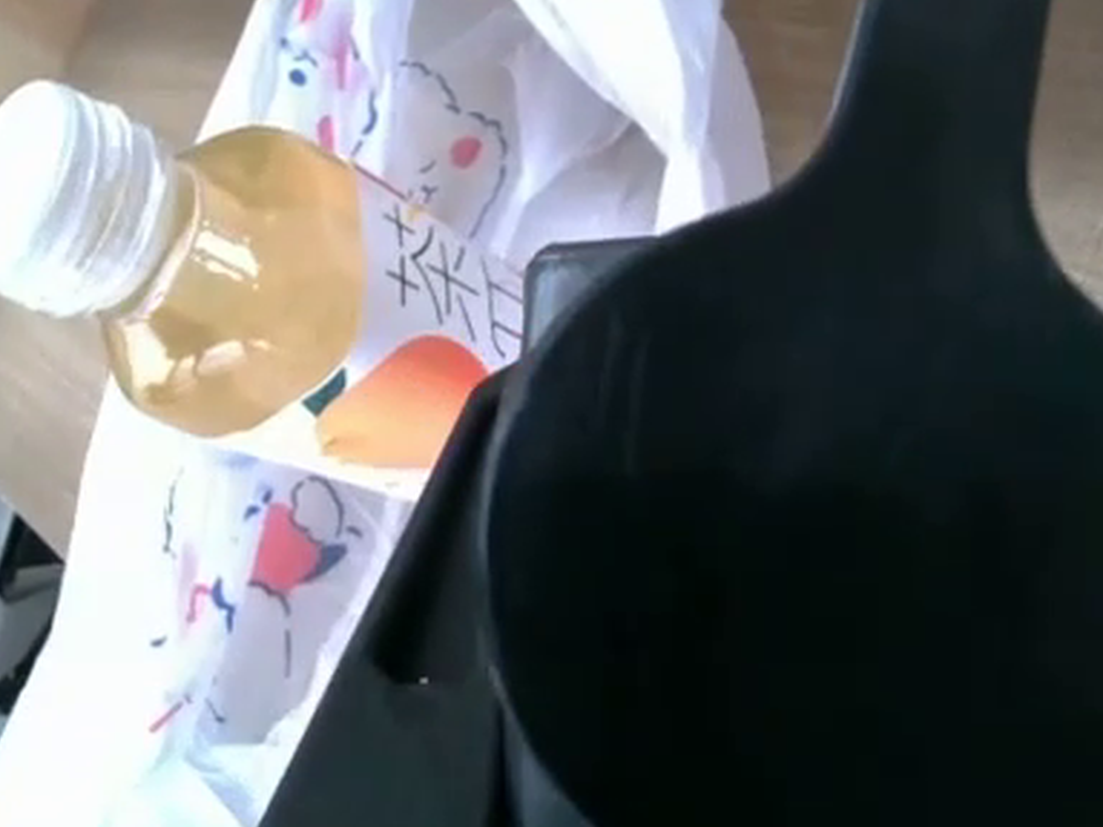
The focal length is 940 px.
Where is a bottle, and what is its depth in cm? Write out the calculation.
Position in the image: (305, 317)
Edges: (156, 414), (303, 142)
Span in the image = sqrt((303 - 156)**2 + (414 - 142)**2) = 309 px
Real span ~ 6.5 cm
Distance = focal length * real span / span in the image = 940 * 6.5 / 309 = 19.8 cm
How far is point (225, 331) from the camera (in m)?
0.188
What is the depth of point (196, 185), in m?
0.186
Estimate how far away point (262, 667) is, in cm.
34.0
